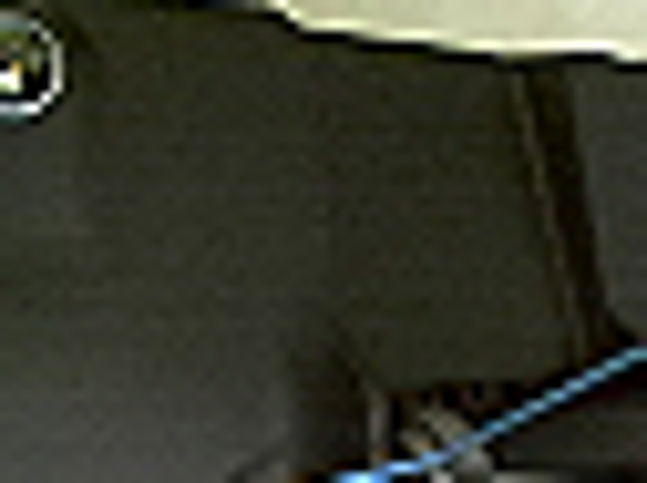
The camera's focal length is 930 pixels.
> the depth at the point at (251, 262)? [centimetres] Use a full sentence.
From the lens, the point at (251, 262) is about 50.1 centimetres away.
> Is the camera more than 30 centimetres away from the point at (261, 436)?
yes
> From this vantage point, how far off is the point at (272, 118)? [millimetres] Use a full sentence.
Looking through the camera, the point at (272, 118) is about 528 millimetres away.
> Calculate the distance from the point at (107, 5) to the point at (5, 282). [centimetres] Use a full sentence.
The distance of the point at (107, 5) from the point at (5, 282) is about 15.9 centimetres.
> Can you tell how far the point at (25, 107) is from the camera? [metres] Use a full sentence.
The point at (25, 107) is at a depth of 0.478 metres.
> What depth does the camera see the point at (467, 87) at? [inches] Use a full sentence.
The point at (467, 87) has a depth from the camera of 25.8 inches.
